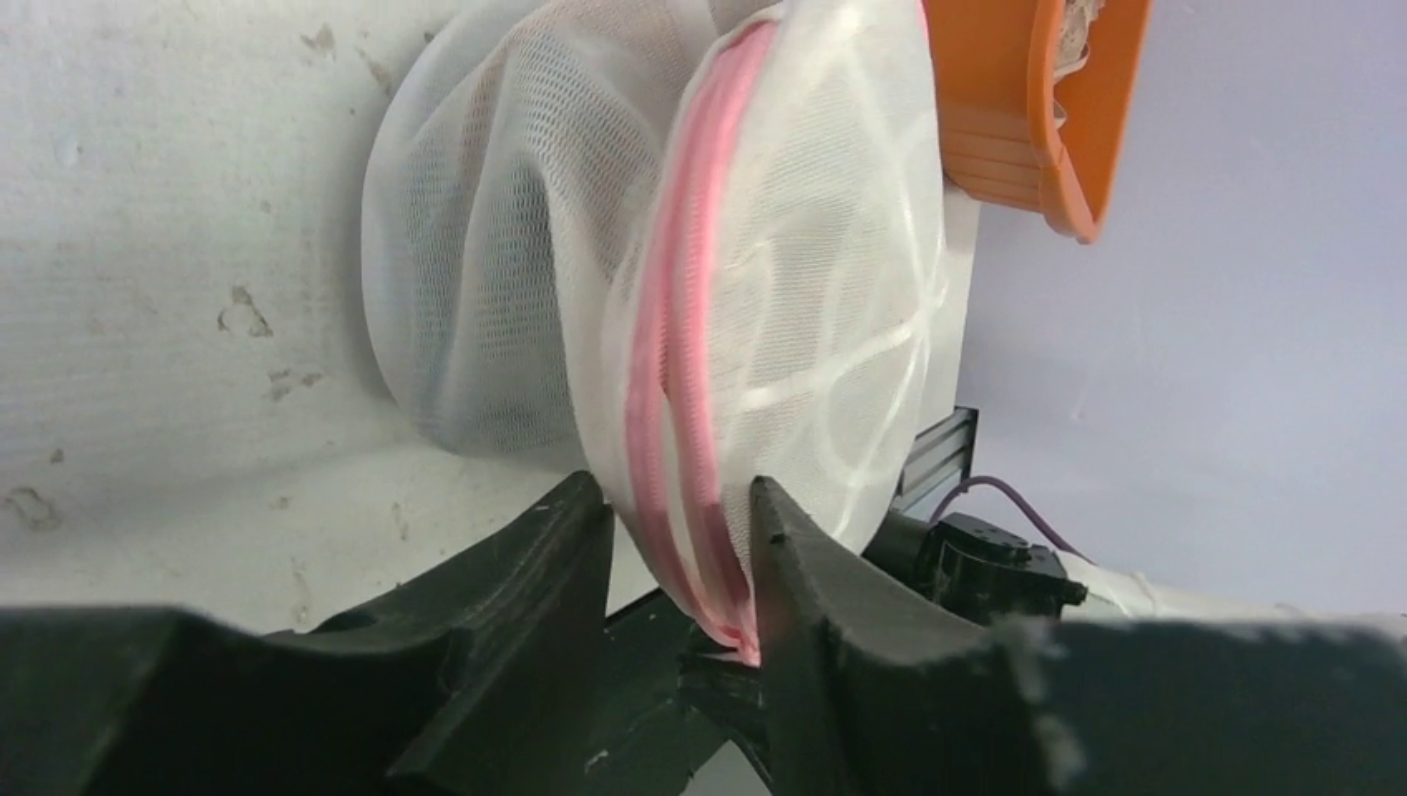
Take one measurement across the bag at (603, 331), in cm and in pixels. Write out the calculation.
Actual span: about 14.9 cm
Opposite edges: (370, 331), (928, 331)
Span in the image = 928 - 370 = 558 px
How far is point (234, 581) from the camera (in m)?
0.190
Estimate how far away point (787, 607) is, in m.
0.086
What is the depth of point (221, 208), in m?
0.171
